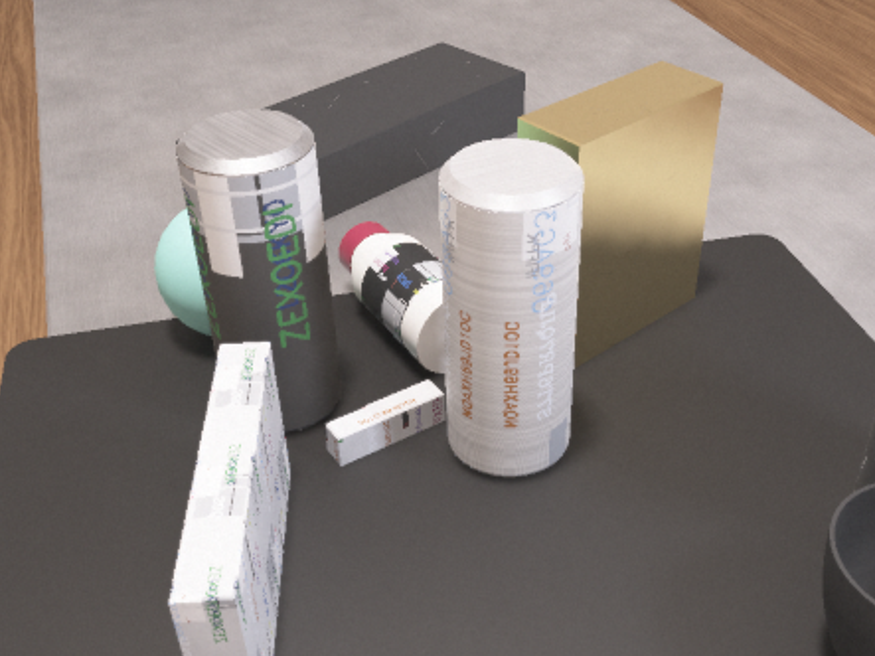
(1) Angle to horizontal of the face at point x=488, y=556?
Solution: ~0°.
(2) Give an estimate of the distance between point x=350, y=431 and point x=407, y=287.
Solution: ~0.082 meters.
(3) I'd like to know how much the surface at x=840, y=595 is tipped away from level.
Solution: ~86°.
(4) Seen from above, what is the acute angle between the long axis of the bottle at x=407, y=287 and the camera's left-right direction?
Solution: ~59°.
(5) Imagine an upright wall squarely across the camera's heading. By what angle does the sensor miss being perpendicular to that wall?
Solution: ~54°.
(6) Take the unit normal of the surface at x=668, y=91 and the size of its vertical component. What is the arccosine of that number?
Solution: ~1°.
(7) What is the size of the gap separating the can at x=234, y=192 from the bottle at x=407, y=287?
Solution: ~0.031 meters.
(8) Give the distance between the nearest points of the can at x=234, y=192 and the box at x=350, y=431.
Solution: ~0.015 meters.
